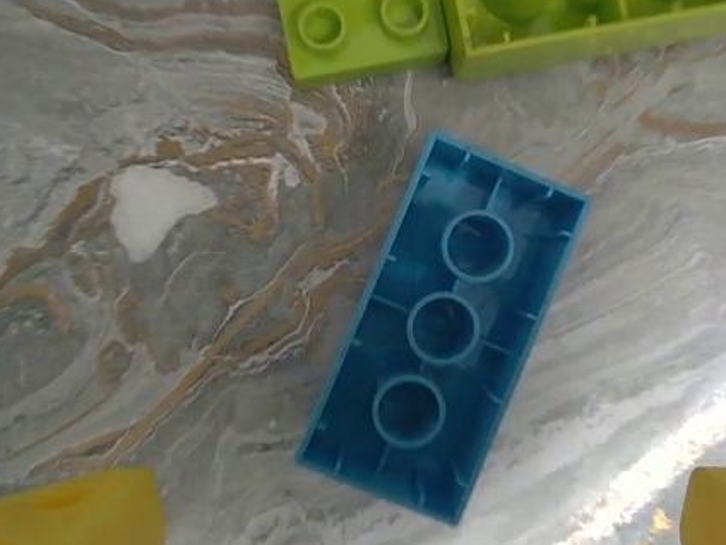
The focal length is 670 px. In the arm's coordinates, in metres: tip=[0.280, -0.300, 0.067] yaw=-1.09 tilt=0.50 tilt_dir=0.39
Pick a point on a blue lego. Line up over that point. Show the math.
Blue lego: at (444, 347)
Where the gripper would land: (414, 454)
Offset right in the image ≈ 0.006 m
Offset up in the image ≈ 0.020 m
Image right, in the arm's axes = (cos(yaw), sin(yaw)) = (cos(-1.09), sin(-1.09)) = (0.462, -0.887)
Image up, in the arm's axes = (-sin(yaw), cos(yaw)) = (0.887, 0.462)
Move = offset right * image right + offset up * image up = 0.006 * (0.462, -0.887) + 0.020 * (0.887, 0.462) = (0.021, 0.004) m
Target = tip + move = (0.280, -0.300) + (0.021, 0.004) = (0.301, -0.296) m
Length of the move = sqrt(0.021^2 + 0.004^2) = 0.021 m
Lined up already (within 0.02 m)? 0.021 >= 0.02, so no
